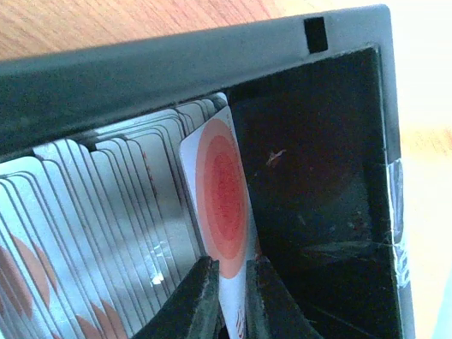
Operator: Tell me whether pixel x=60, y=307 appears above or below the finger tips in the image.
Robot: In the image, pixel x=60, y=307 is below the finger tips.
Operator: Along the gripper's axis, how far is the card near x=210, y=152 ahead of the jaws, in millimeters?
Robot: 56 millimeters more.
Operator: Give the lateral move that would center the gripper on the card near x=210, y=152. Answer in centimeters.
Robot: Close to 1.1 centimeters left.
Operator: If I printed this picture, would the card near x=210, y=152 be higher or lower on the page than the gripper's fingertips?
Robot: The card near x=210, y=152 is higher in the picture.
